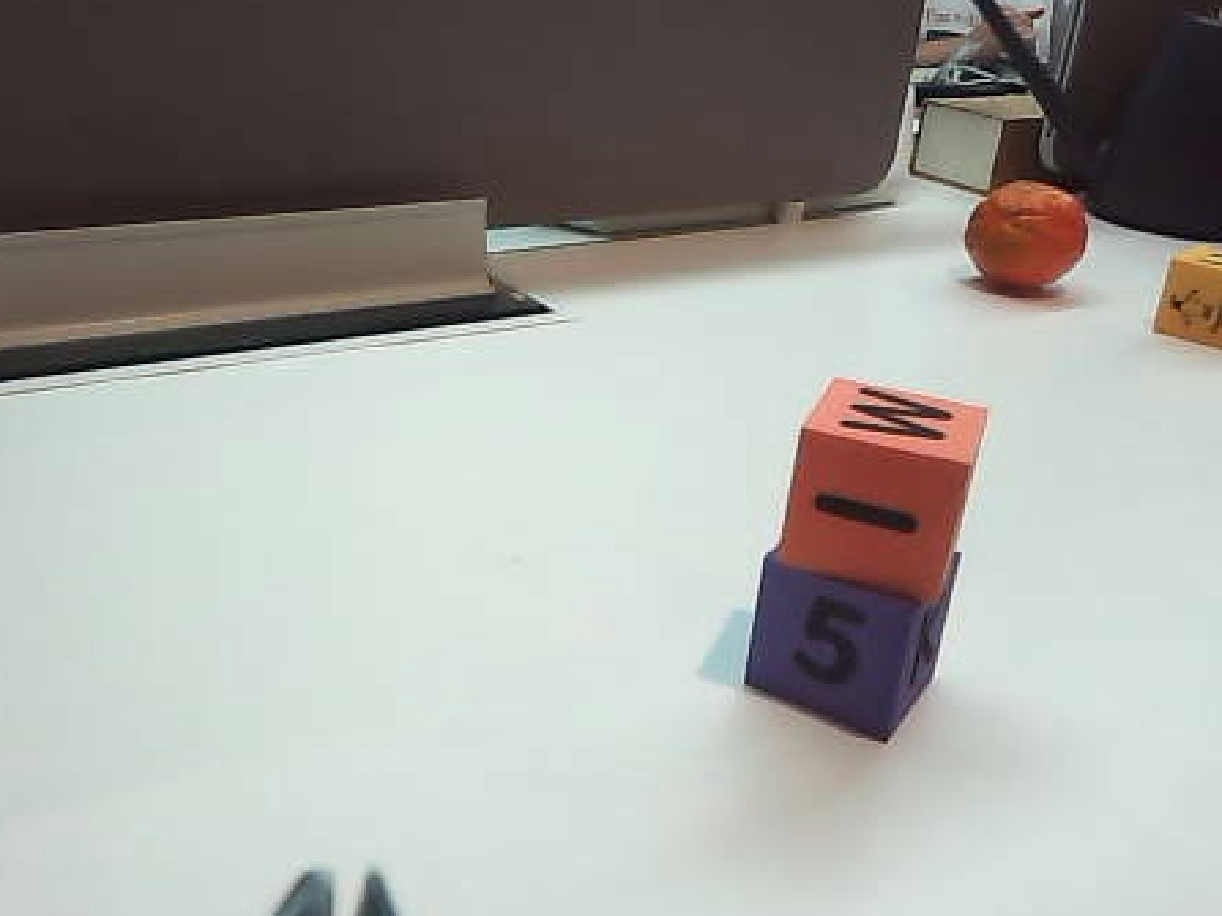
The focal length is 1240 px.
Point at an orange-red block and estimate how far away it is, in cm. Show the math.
Location: (887, 455)
Edges: (855, 582), (902, 391)
Span in the image = sqrt((902 - 855)**2 + (582 - 391)**2) = 197 px
True span ~ 6.6 cm
Depth = focal length * true span / span in the image = 1240 * 6.6 / 197 = 41.5 cm
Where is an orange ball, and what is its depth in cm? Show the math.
Location: (1026, 236)
Edges: (1026, 181), (1026, 288)
Span in the image = 288 - 181 = 107 px
True span ~ 7.3 cm
Depth = focal length * true span / span in the image = 1240 * 7.3 / 107 = 84.6 cm
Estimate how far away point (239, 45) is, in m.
0.757
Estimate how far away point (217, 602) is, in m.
0.466
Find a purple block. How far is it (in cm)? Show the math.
Location: (843, 652)
Edges: (757, 620), (935, 650)
Span in the image = sqrt((935 - 757)**2 + (650 - 620)**2) = 181 px
True span ~ 5.8 cm
Depth = focal length * true span / span in the image = 1240 * 5.8 / 181 = 39.7 cm
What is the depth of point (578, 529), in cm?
53.4
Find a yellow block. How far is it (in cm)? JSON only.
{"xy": [1215, 299], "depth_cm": 78.6}
